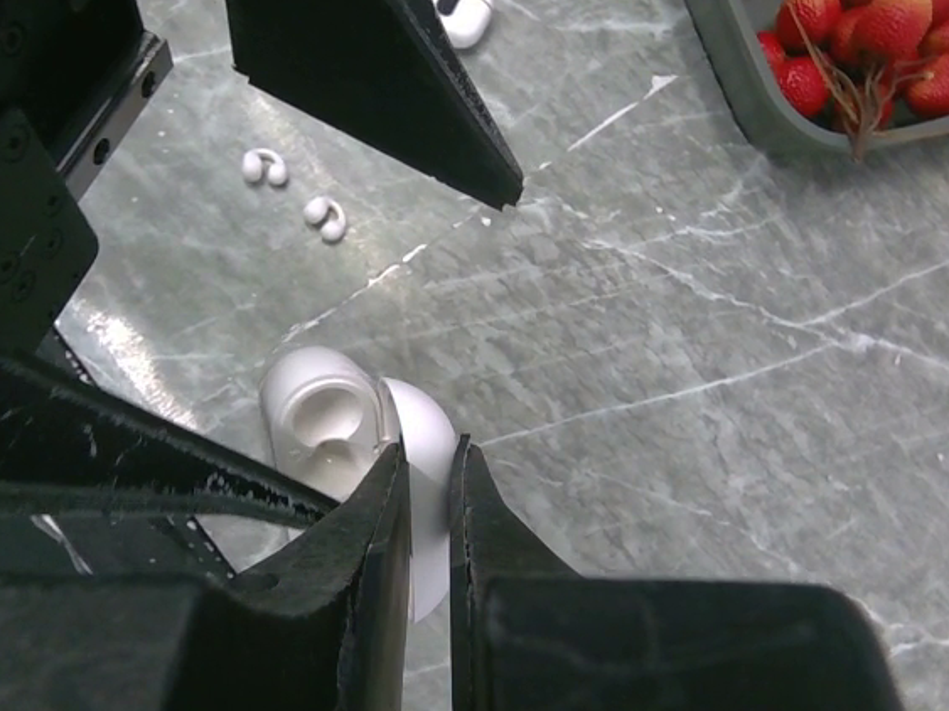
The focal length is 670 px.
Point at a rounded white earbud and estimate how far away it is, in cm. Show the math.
Position in the image: (258, 157)
Edges: (241, 167), (285, 167)
Size in the image = 285 - 241 = 44 px
Physical size ~ 2.6 cm
Distance = focal length * physical size / size in the image = 670 * 2.6 / 44 = 39.6 cm
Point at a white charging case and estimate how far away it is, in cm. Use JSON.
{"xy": [332, 418], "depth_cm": 14.1}
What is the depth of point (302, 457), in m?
0.141
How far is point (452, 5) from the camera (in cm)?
41.6
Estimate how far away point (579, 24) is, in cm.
45.3
